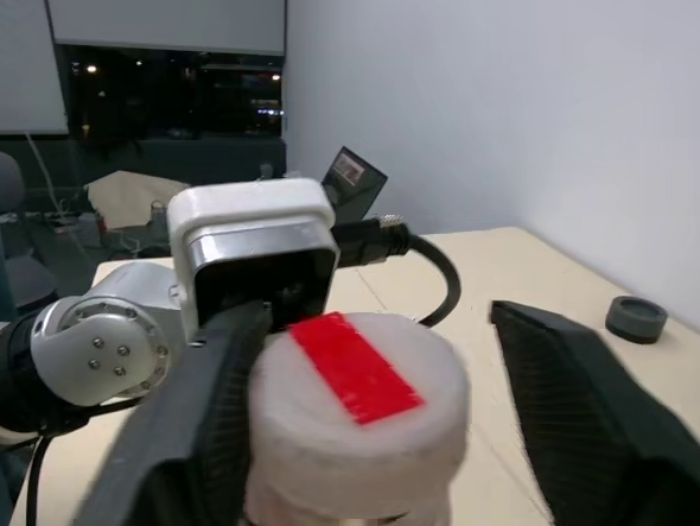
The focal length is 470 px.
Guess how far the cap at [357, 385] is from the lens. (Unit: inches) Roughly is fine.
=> 3 inches from the camera.
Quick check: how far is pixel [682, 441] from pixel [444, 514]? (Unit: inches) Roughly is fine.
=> approx 2 inches
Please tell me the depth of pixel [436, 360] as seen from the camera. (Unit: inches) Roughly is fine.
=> The camera is 4 inches from pixel [436, 360].
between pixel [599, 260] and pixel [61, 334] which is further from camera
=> I think pixel [599, 260].
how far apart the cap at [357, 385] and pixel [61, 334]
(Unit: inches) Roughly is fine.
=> Best guess: 7 inches.
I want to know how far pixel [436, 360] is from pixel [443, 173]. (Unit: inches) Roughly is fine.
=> Somewhere around 37 inches.
